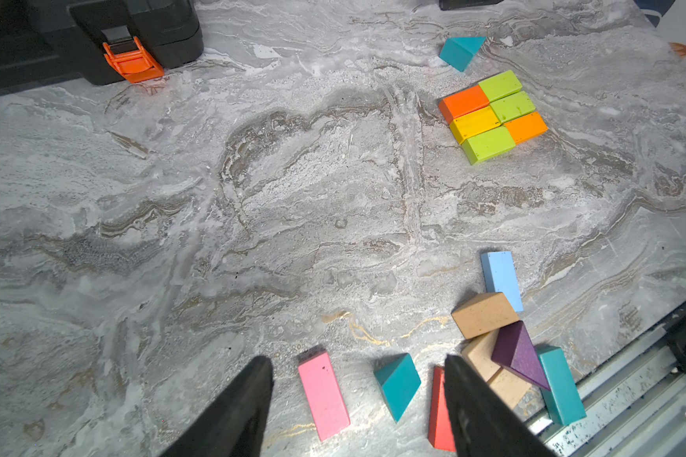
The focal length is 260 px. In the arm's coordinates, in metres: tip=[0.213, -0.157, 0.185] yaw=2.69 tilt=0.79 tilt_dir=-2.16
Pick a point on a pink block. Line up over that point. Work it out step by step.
Pink block: pixel (323, 395)
Spot straight below the gripper: (335, 334)
Offset right in the picture ≈ -0.010 m
Offset up in the picture ≈ -0.047 m
Picture right, in the arm's axes = (cos(yaw), sin(yaw)) = (cos(2.69), sin(2.69)) = (-0.900, 0.436)
Picture up, in the arm's axes = (-sin(yaw), cos(yaw)) = (-0.436, -0.900)
Move = offset right · picture right + offset up · picture up = -0.010 · (-0.900, 0.436) + (-0.047) · (-0.436, -0.900) = (0.029, 0.038) m
New position = tip + move = (0.213, -0.157) + (0.029, 0.038) = (0.242, -0.119) m
Distance to move = √(0.029² + 0.038²) = 0.048 m
Lined up to begin with (within 0.02 m)? 0.048 ≥ 0.02, so no
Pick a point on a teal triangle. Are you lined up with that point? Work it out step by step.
Teal triangle: pixel (462, 52)
Spot straight below the gripper: (335, 334)
Offset right in the picture ≈ 0.160 m
Offset up in the picture ≈ 0.328 m
Picture right, in the arm's axes = (cos(yaw), sin(yaw)) = (cos(2.69), sin(2.69)) = (-0.900, 0.436)
Picture up, in the arm's axes = (-sin(yaw), cos(yaw)) = (-0.436, -0.900)
Move = offset right · picture right + offset up · picture up = 0.160 · (-0.900, 0.436) + 0.328 · (-0.436, -0.900) = (-0.287, -0.225) m
New position = tip + move = (0.213, -0.157) + (-0.287, -0.225) = (-0.074, -0.382) m
Distance to move = √((-0.287)² + (-0.225)²) = 0.365 m
Lined up (within 0.02 m)? 0.365 ≥ 0.02, so no
